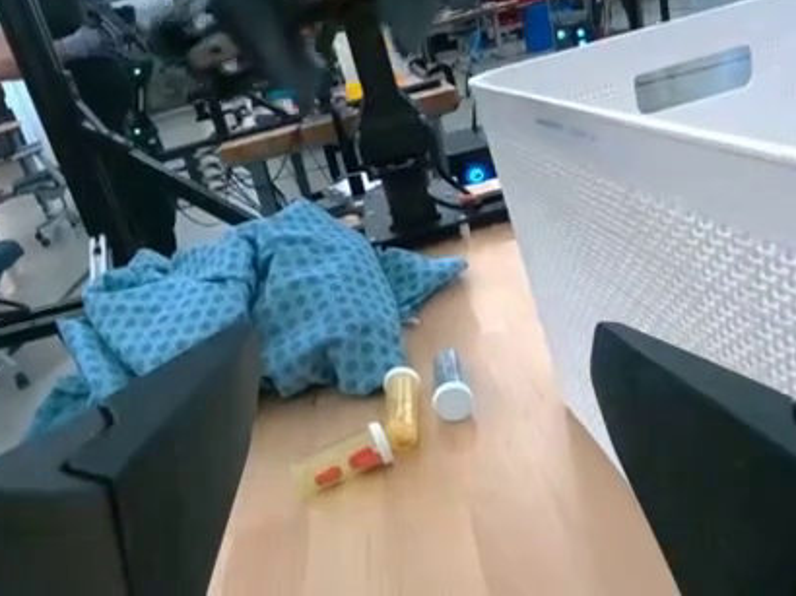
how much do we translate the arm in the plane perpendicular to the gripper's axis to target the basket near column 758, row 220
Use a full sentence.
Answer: Aligning the claw with the basket near column 758, row 220 in the gripper frame takes 8.1 cm right and 0.8 cm up.
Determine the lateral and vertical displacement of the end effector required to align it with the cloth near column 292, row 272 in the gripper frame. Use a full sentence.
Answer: In gripper coordinates, pointing the fingers straight at the cloth near column 292, row 272 calls for a shift of 8.0 cm left and 15.1 cm down.
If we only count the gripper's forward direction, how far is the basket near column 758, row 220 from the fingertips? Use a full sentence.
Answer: The approach-axis offset between the TCP and the basket near column 758, row 220 is 4.7 cm.
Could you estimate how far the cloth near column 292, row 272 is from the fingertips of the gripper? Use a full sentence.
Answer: The straight-line distance between the gripper tips and the cloth near column 292, row 272 is 42.1 cm.
